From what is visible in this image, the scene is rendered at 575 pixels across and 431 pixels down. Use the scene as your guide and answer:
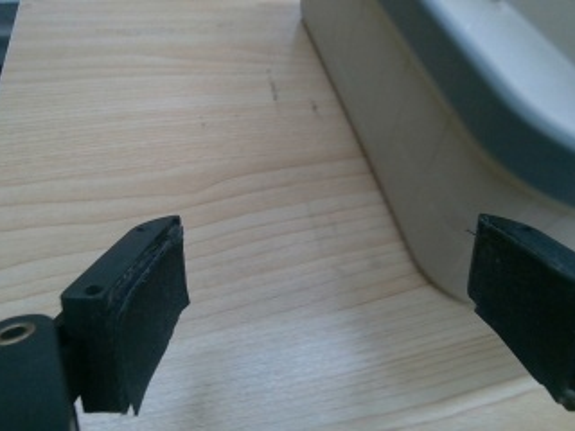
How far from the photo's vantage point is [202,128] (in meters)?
0.206

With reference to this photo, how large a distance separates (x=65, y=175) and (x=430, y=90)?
162 millimetres

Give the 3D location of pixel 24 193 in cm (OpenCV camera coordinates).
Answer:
(-11.8, -1.0, 17.4)

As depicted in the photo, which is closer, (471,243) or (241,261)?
(471,243)

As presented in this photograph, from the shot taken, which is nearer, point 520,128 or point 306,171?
point 520,128

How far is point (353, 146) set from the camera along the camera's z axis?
0.679 feet

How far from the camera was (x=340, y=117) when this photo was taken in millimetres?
219

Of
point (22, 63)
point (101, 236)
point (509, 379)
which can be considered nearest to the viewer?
point (509, 379)

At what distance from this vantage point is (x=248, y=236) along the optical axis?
0.170 metres

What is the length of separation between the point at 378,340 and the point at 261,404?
49 millimetres

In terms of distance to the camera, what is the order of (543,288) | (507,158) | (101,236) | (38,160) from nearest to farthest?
(543,288), (507,158), (101,236), (38,160)

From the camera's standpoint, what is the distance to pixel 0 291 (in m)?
0.147

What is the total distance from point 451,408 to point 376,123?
120mm

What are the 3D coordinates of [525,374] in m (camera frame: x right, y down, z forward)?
(0.089, 0.059, 0.144)

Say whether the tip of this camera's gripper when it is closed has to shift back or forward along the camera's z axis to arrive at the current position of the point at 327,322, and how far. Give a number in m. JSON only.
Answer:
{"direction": "forward", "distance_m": 0.037}

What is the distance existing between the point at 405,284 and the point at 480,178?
0.076 m

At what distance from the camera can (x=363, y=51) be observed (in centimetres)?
18.0

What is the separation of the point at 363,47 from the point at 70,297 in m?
0.163

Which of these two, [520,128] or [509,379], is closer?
[520,128]

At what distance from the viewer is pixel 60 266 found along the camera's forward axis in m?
0.155

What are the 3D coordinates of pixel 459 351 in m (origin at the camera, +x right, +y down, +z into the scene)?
(0.065, 0.052, 0.147)

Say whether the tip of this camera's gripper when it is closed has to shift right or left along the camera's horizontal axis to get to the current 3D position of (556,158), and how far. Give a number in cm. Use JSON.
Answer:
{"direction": "right", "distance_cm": 5.2}

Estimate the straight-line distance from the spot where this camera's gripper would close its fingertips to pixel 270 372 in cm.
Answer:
5.6

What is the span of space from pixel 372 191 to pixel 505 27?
20.6 cm

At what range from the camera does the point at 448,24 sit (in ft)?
0.362

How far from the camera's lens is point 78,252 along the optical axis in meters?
0.159

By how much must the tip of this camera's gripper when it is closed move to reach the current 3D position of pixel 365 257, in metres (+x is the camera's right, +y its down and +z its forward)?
(0.024, 0.011, 0.055)
